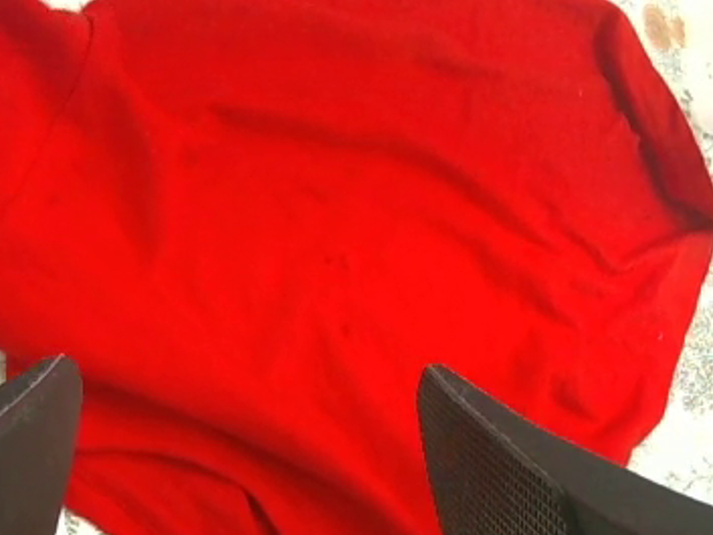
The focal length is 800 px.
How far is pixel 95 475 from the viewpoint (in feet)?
0.973

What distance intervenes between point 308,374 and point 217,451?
6.1cm

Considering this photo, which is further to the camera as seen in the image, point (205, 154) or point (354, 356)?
point (354, 356)

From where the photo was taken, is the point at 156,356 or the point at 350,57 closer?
the point at 156,356

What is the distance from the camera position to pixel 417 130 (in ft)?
1.466

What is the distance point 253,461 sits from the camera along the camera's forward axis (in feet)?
1.127

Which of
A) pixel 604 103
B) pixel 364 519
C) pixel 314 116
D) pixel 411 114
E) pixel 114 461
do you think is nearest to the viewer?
pixel 114 461

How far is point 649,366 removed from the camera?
563 millimetres

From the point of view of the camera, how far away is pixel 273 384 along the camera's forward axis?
35.8 centimetres

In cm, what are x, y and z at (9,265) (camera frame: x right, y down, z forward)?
(-12.9, -0.1, 28.1)

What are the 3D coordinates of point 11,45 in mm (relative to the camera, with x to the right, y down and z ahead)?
(-133, -86, 292)

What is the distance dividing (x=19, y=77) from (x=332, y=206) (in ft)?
0.536

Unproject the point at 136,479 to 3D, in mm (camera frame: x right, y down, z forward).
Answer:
(-88, 85, 307)

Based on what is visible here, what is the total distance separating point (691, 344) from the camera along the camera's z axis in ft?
2.016

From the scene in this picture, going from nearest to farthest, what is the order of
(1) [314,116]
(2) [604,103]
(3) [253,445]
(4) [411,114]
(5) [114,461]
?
(5) [114,461]
(3) [253,445]
(1) [314,116]
(4) [411,114]
(2) [604,103]

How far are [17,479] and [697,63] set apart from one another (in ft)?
2.222

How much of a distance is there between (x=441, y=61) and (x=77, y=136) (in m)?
0.236

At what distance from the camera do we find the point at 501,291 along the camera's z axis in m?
0.475

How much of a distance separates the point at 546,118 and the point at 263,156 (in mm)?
230

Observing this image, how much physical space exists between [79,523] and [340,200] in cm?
19.8

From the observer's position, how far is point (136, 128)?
32.7cm

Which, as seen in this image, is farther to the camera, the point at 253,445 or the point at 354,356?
the point at 354,356

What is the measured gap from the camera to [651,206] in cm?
60.0
